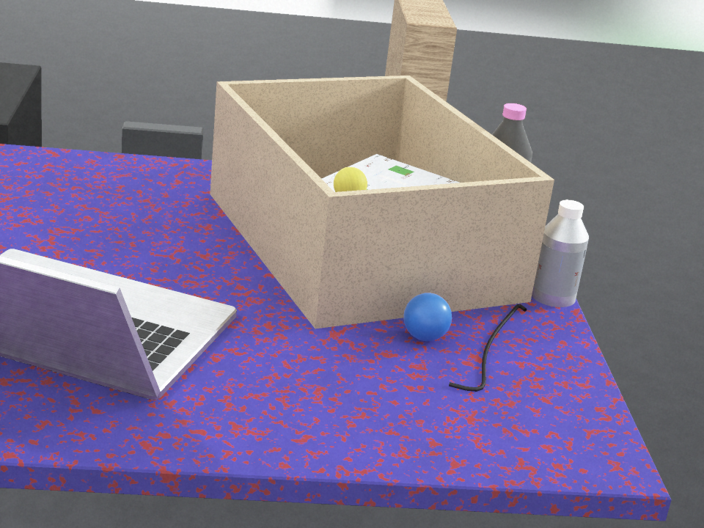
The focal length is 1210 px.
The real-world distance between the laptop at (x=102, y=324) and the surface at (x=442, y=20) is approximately 3.2 m.
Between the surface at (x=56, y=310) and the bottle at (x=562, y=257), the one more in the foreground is the surface at (x=56, y=310).
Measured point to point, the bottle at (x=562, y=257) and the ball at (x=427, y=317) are 0.2 m apart.
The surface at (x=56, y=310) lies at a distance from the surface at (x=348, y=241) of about 0.4 m.
